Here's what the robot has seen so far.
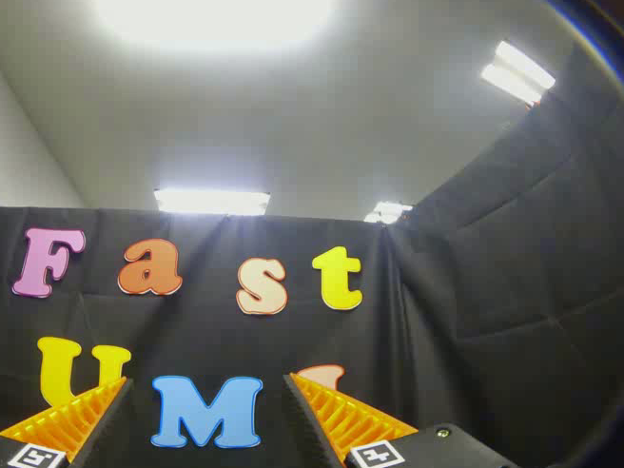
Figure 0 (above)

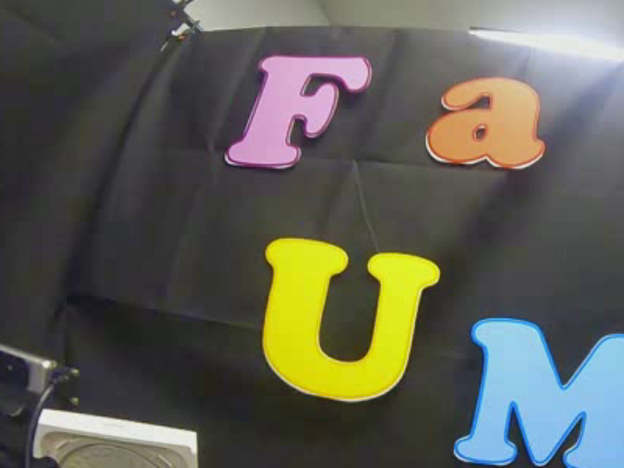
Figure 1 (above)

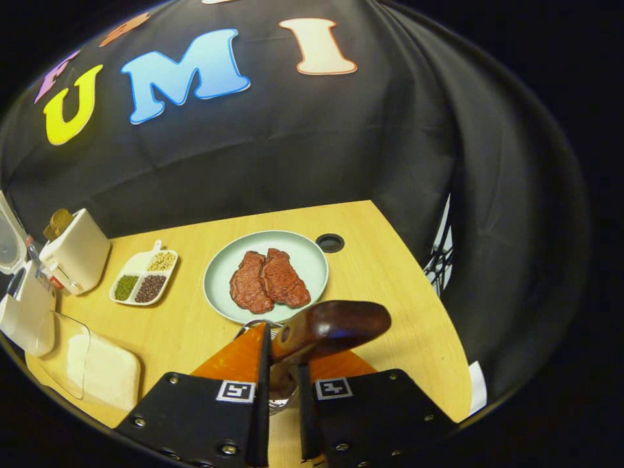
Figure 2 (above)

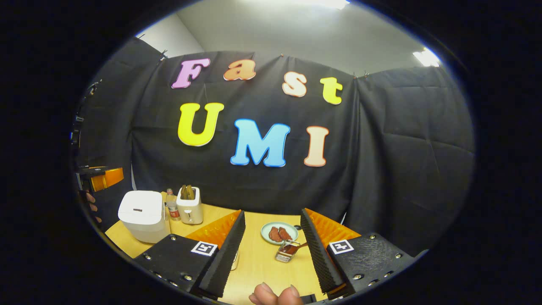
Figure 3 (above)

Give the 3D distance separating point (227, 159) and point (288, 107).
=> 0.53 metres
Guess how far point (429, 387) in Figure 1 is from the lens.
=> 0.77 metres
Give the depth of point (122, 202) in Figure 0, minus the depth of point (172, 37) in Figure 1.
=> 1.76 metres
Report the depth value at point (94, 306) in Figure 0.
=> 0.76 metres
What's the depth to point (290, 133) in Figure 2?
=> 0.46 metres
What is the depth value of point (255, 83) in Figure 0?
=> 2.02 metres
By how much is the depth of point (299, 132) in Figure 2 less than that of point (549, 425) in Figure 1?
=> 0.23 metres
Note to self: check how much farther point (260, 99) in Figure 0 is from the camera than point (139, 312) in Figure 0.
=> 1.34 metres
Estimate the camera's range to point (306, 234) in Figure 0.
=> 1.26 metres
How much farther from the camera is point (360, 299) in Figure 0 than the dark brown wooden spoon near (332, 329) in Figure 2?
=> 1.07 metres
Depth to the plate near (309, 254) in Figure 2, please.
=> 0.34 metres
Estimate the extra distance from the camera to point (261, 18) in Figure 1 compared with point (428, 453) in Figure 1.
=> 1.85 metres
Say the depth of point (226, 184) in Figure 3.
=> 0.80 metres
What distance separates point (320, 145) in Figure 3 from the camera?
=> 0.87 metres
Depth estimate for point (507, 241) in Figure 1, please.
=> 0.82 metres
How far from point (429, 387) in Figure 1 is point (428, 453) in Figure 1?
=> 0.13 metres
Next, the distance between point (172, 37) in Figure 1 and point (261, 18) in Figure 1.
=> 1.51 metres
